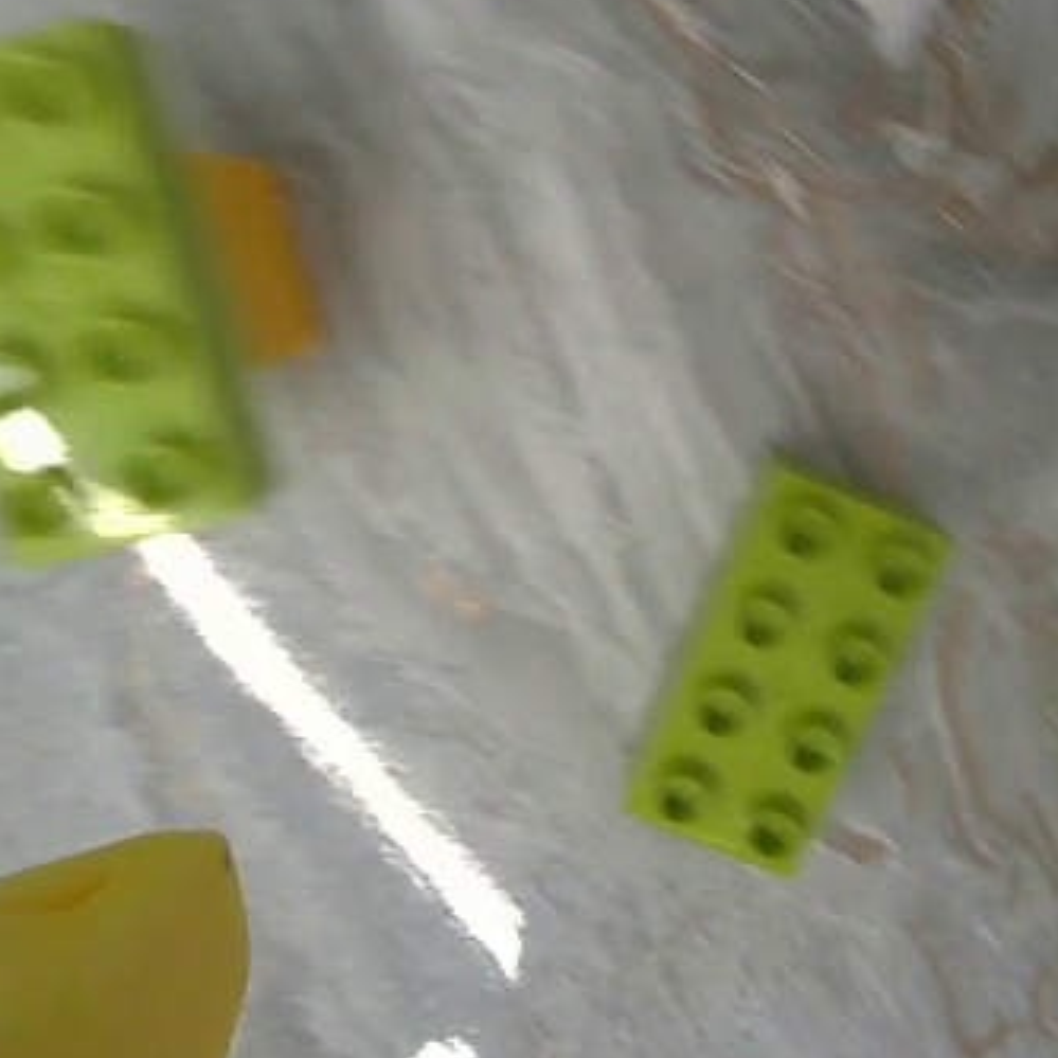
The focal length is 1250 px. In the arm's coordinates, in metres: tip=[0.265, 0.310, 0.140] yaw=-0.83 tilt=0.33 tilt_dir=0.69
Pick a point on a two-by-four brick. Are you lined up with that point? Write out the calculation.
Two-by-four brick: pixel (786, 662)
Where the gripper would land: (656, 536)
Error right in the picture ≈ 0.020 m
Error up in the picture ≈ -0.017 m
Picture right, in the arm's axes = (cos(yaw), sin(yaw)) = (cos(-0.83), sin(-0.83)) = (0.675, -0.738)
Picture up, in the arm's axes = (-sin(yaw), cos(yaw)) = (0.738, 0.675)
Move = error right · picture right + error up · picture up = 0.020 · (0.675, -0.738) + (-0.017) · (0.738, 0.675) = (0.001, -0.026) m
New position = tip + move = (0.265, 0.310) + (0.001, -0.026) = (0.266, 0.284) m
Distance to move = √(0.001² + (-0.026)²) = 0.026 m
Lined up (within 0.02 m)? 0.026 ≥ 0.02, so no
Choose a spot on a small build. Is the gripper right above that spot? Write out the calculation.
Small build: pixel (55, 287)
Where the gripper would land: (656, 536)
Error right in the picture ≈ -0.074 m
Error up in the picture ≈ 0.045 m
Picture right, in the arm's axes = (cos(yaw), sin(yaw)) = (cos(-0.83), sin(-0.83)) = (0.675, -0.738)
Picture up, in the arm's axes = (-sin(yaw), cos(yaw)) = (0.738, 0.675)
Move = error right · picture right + error up · picture up = -0.074 · (0.675, -0.738) + 0.045 · (0.738, 0.675) = (-0.017, 0.085) m
New position = tip + move = (0.265, 0.310) + (-0.017, 0.085) = (0.248, 0.395) m
Distance to move = √((-0.017)² + 0.085²) = 0.087 m
Lined up (within 0.02 m)? 0.087 ≥ 0.02, so no
